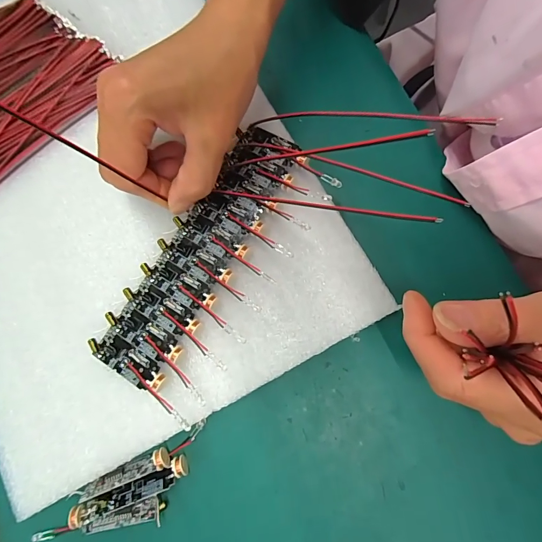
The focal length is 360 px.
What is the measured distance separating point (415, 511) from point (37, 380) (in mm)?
205

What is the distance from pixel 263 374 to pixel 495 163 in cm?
15.4

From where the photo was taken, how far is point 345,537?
176 millimetres

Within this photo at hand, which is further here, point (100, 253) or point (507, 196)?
point (100, 253)

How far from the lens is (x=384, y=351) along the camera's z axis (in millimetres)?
194

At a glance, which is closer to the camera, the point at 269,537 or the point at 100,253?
the point at 269,537

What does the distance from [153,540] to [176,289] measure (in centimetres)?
12.5

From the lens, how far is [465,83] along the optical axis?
0.194m

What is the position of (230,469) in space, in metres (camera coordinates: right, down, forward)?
(-0.021, 0.103, 0.189)

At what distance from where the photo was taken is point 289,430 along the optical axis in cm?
19.1

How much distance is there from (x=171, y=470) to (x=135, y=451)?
0.021 m

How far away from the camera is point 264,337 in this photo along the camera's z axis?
0.192 metres

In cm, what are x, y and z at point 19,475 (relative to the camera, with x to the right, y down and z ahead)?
(-12.7, 10.3, 18.6)

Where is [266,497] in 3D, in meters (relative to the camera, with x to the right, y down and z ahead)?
(-0.002, 0.115, 0.184)

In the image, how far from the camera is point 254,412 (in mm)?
194

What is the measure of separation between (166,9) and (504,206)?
243 mm

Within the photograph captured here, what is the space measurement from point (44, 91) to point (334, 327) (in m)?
0.226

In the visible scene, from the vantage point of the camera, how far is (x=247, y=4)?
16.7cm

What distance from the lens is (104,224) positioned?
21.4 centimetres

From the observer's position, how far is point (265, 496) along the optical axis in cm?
18.5
